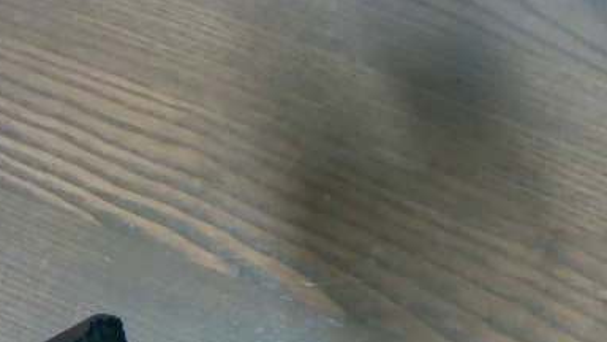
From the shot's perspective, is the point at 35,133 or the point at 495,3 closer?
the point at 35,133

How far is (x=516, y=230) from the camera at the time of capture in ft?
0.90

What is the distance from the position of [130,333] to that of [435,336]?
0.15m

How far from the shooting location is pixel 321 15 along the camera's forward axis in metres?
0.32

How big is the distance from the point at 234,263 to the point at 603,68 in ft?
0.84

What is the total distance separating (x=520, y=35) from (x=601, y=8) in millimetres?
64

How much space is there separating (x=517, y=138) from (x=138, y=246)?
0.22 meters

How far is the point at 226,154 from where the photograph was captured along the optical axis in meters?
0.29

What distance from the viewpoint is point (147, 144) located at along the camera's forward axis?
0.969 feet

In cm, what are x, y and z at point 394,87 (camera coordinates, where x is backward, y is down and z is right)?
(-30.5, -5.0, 5.5)

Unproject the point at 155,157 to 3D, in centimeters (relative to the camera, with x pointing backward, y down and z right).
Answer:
(-29.3, -0.8, -8.0)

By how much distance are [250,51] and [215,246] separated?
0.388 feet

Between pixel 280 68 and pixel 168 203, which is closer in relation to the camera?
pixel 168 203

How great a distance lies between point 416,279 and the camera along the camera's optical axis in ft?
0.88

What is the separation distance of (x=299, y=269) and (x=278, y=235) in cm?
2.2

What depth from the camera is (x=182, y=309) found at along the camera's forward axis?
267 millimetres

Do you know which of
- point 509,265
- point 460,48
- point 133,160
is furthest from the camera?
point 460,48

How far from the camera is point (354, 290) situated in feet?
0.88

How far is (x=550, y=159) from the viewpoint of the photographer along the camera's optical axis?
28.9 cm

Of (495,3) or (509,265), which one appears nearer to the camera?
(509,265)

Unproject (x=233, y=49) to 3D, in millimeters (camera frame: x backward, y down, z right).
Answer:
(-314, -73, -42)

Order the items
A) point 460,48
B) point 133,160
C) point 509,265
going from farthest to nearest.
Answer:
point 460,48
point 133,160
point 509,265

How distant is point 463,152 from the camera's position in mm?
291
